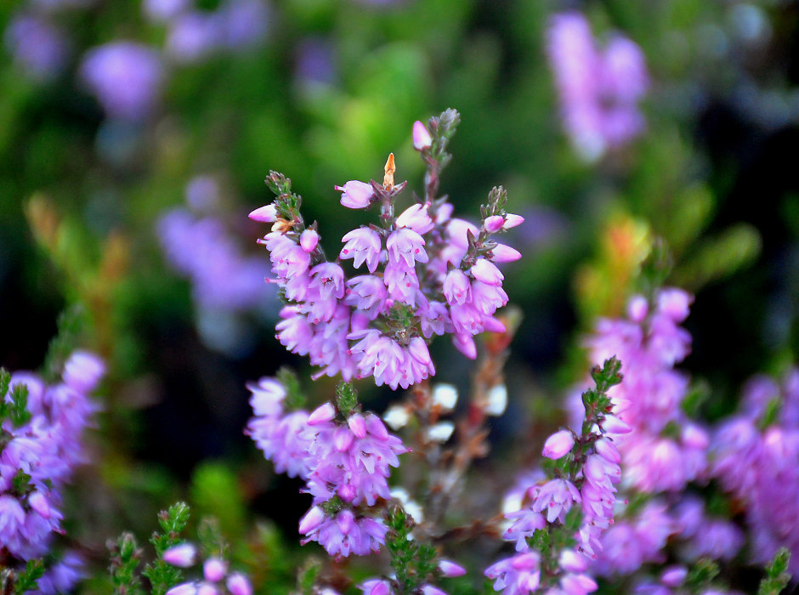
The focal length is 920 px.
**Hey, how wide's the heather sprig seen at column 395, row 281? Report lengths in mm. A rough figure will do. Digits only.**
24

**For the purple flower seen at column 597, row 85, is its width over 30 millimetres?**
no

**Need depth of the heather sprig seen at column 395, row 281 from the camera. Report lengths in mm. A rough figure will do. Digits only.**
82

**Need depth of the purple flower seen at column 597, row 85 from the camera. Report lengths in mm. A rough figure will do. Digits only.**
156

